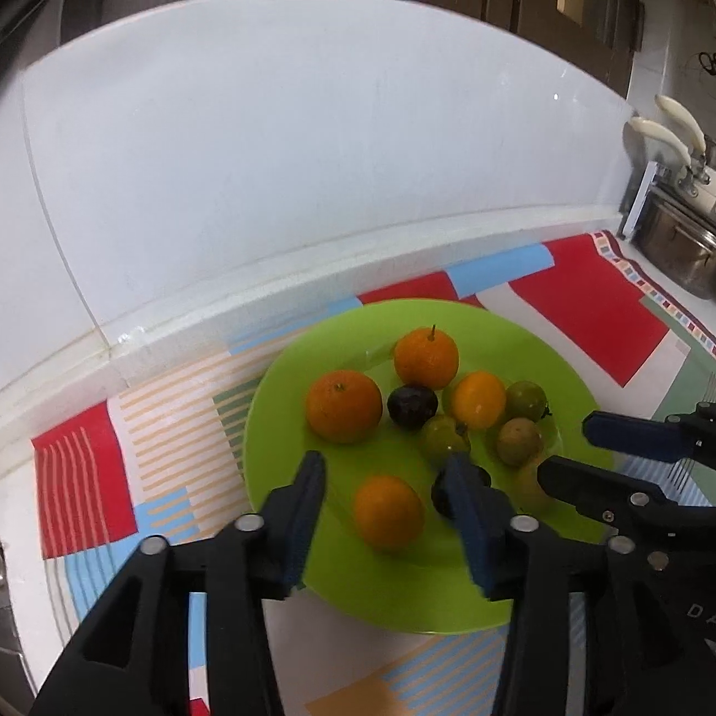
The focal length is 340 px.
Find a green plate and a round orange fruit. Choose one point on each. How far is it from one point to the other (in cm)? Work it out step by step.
Green plate: at (422, 587), depth ≈ 13.1 cm
Round orange fruit: at (389, 510), depth ≈ 13.6 cm
Offset in the image plane ≈ 4.1 cm
Depth offset = 13.6 - 13.1 = 0.5 cm
Total distance = sqrt(offset in the image plane^2 + depth offset^2) = sqrt(4.1^2 + 0.5^2) = 4.1 cm
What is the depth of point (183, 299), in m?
0.193
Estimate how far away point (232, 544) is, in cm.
6.8
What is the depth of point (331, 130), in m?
0.169
